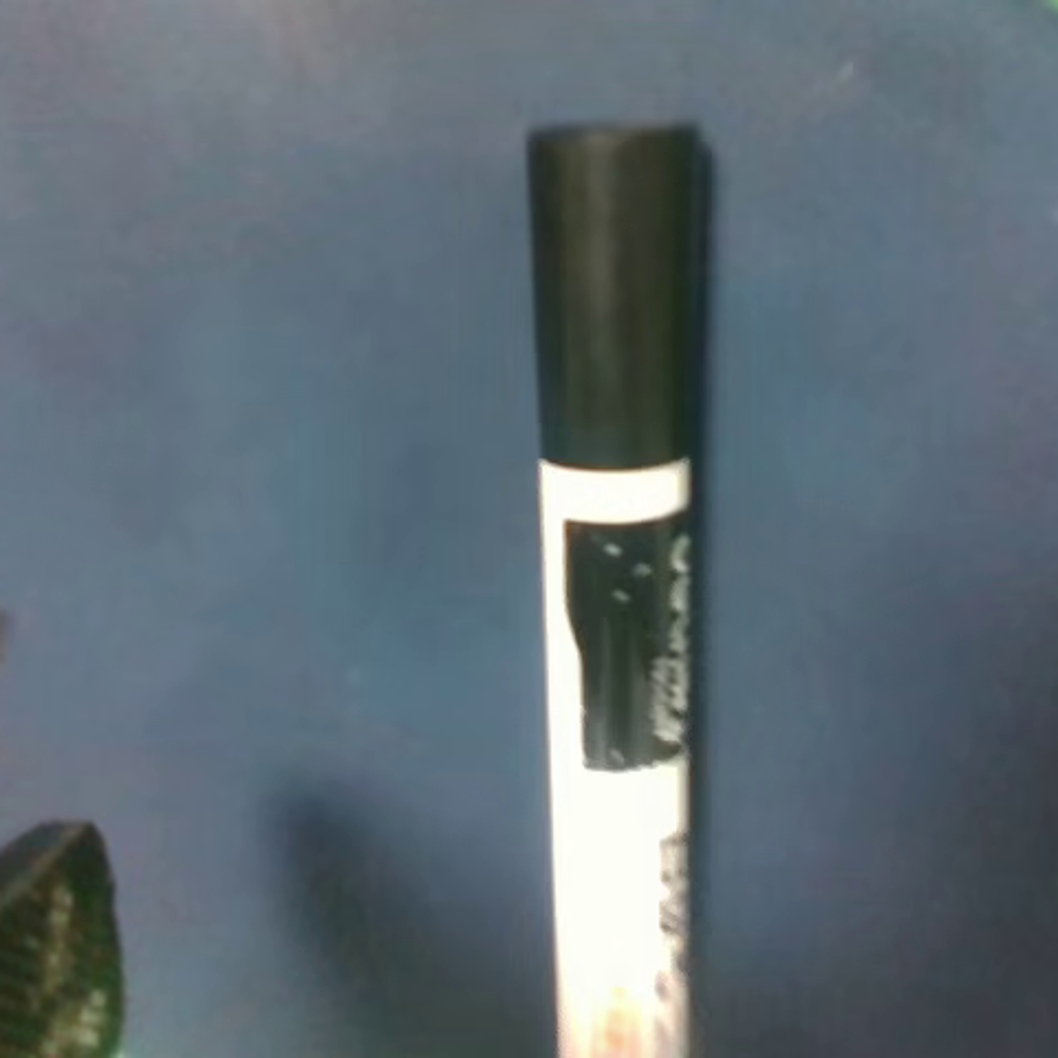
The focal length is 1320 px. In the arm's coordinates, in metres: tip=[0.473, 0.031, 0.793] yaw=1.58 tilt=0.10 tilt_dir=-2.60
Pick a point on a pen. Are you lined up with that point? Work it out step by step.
Pen: at (616, 574)
Where the gripper would land: (619, 770)
Error right in the picture ≈ -0.001 m
Error up in the picture ≈ 0.022 m
Picture right, in the arm's axes = (cos(yaw), sin(yaw)) = (cos(1.58), sin(1.58)) = (-0.009, 1.000)
Picture up, in the arm's axes = (-sin(yaw), cos(yaw)) = (-1.000, -0.009)
Move = error right × picture right + error up × picture up = -0.001 × (-0.009, 1.000) + 0.022 × (-1.000, -0.009) = (-0.022, -0.001) m
New position = tip + move = (0.473, 0.031) + (-0.022, -0.001) = (0.451, 0.030) m
Length of the move = √((-0.022)² + (-0.001)²) = 0.022 m
Lined up (within 0.02 m)? 0.022 ≥ 0.02, so no
